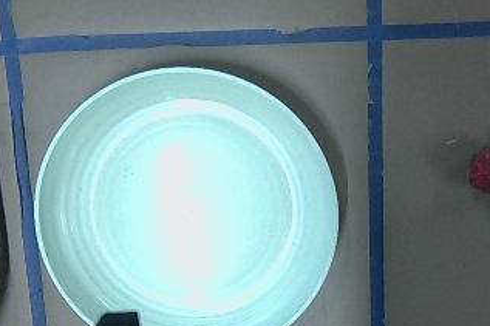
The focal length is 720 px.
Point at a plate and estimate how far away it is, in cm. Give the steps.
Pixel: (187, 213)
Opposite edges: (51, 141), (322, 283)
Size in the image = √((322 − 51)² + (283 − 141)²) = 306 px
True size ≈ 19.7 cm
Depth = focal length × true size / size in the image = 720 × 19.7 / 306 = 46.4 cm
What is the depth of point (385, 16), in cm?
46.4
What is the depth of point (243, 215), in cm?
48.4
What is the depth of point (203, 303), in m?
0.498
